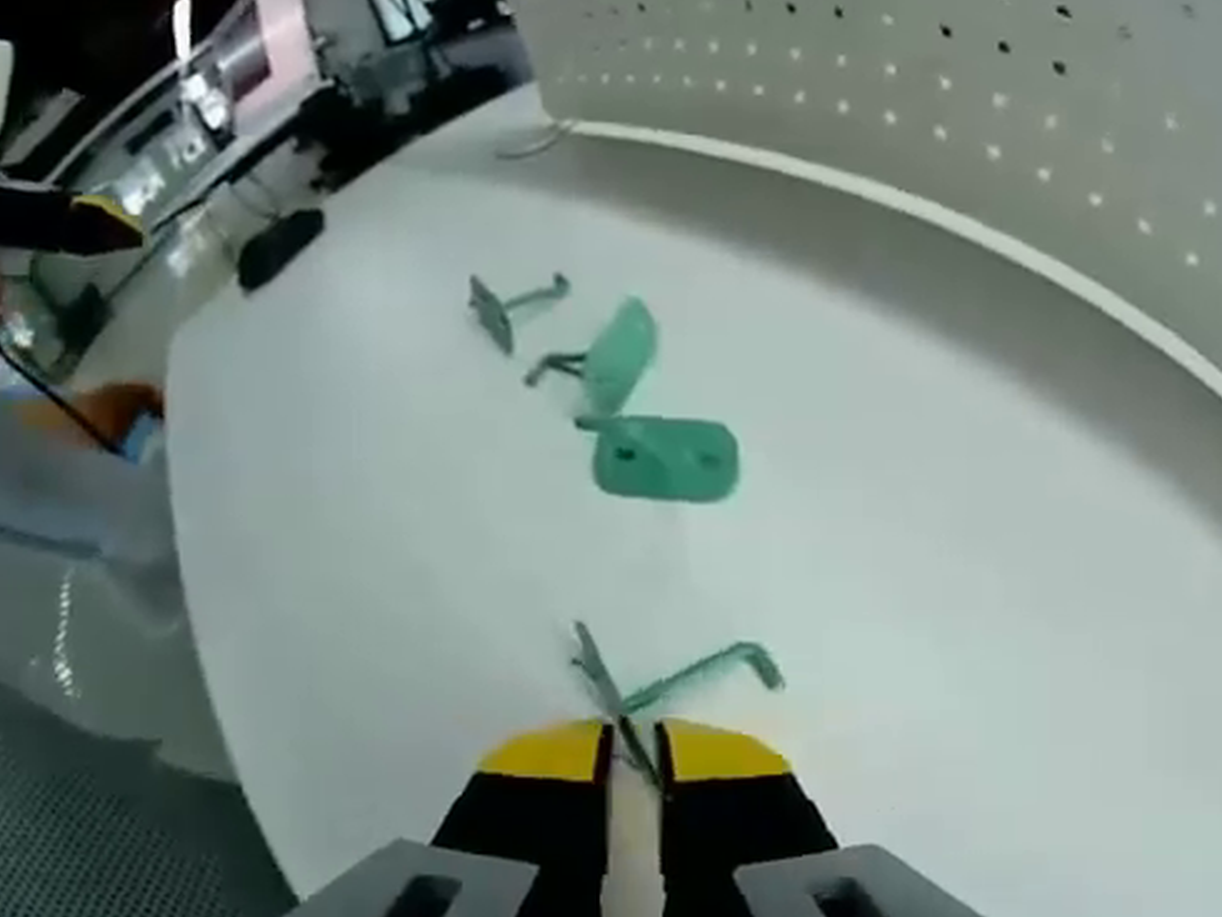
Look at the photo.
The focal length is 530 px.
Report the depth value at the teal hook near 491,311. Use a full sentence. From the viewpoint of this photo, the teal hook near 491,311 is 21.2 centimetres away.
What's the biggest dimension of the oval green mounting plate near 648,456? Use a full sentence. Judging from the image, the oval green mounting plate near 648,456 is about 4.5 centimetres long.
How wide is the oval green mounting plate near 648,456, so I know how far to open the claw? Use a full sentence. The estimated width of the oval green mounting plate near 648,456 is 2.4 centimetres.
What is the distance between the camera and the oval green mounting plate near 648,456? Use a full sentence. The estimated depth of the oval green mounting plate near 648,456 from the camera is 15.7 centimetres.
